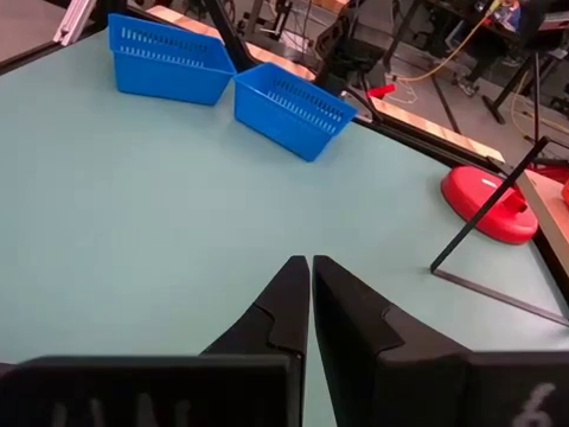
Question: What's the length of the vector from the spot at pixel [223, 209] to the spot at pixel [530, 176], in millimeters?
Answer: 280 millimeters

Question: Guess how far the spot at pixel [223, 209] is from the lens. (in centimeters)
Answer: 38.7 centimeters

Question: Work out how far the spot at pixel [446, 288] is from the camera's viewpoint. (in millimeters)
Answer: 422 millimeters

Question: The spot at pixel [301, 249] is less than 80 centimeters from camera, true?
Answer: yes

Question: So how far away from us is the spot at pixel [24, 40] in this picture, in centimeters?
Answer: 193.6 centimeters

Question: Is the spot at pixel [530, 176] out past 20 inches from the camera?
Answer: no

